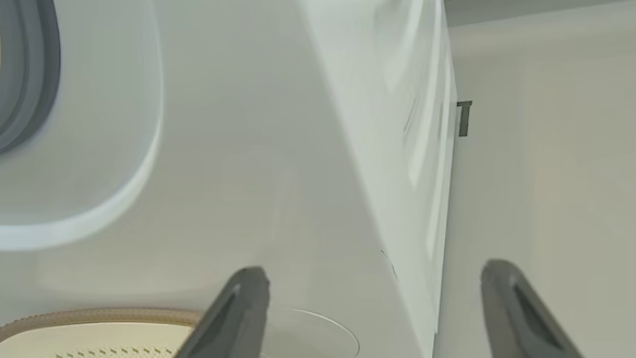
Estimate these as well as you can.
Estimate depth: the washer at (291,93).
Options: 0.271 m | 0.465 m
0.271 m
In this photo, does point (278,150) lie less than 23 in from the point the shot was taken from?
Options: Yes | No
Yes
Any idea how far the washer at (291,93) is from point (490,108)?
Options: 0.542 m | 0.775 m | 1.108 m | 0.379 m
0.542 m
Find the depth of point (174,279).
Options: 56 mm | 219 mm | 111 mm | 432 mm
432 mm
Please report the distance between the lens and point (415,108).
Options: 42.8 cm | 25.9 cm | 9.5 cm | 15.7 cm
42.8 cm
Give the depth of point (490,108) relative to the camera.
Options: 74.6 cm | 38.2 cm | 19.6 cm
74.6 cm
